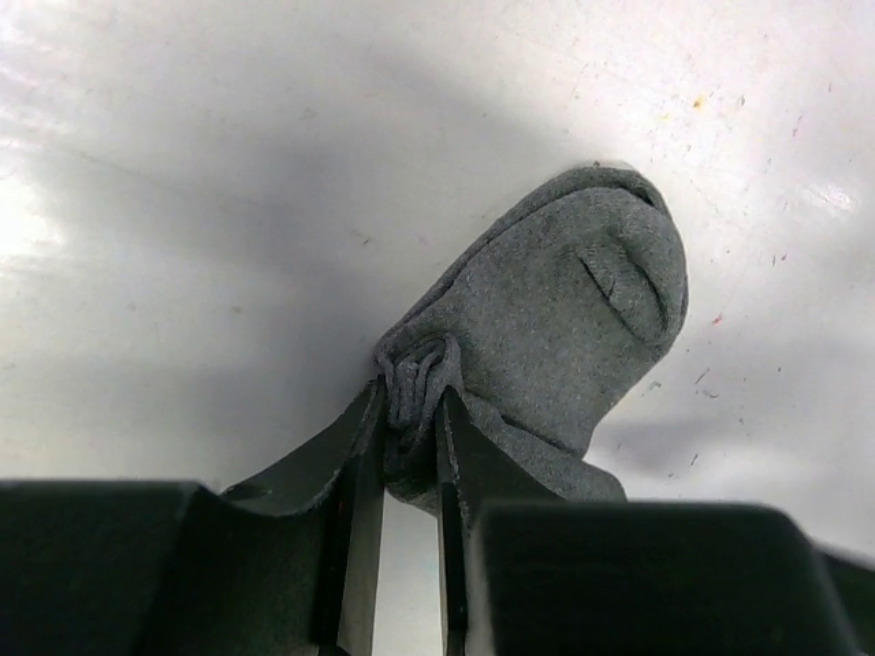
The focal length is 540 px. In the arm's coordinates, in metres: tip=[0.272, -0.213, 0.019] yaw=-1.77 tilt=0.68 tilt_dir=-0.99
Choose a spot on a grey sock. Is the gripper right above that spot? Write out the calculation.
Grey sock: at (561, 306)
Spot straight below the gripper: (414, 395)
Offset right in the image: about 0.052 m
Offset up in the image: about 0.017 m
Image right, in the arm's axes = (cos(yaw), sin(yaw)) = (cos(-1.77), sin(-1.77)) = (-0.198, -0.980)
Image up, in the arm's axes = (-sin(yaw), cos(yaw)) = (0.980, -0.198)
Move = offset right * image right + offset up * image up = 0.052 * (-0.198, -0.980) + 0.017 * (0.980, -0.198) = (0.006, -0.054) m
New position = tip + move = (0.272, -0.213) + (0.006, -0.054) = (0.278, -0.267) m
Distance to move = sqrt(0.006^2 + (-0.054)^2) = 0.054 m
Lined up (within 0.02 m)? 0.054 >= 0.02, so no
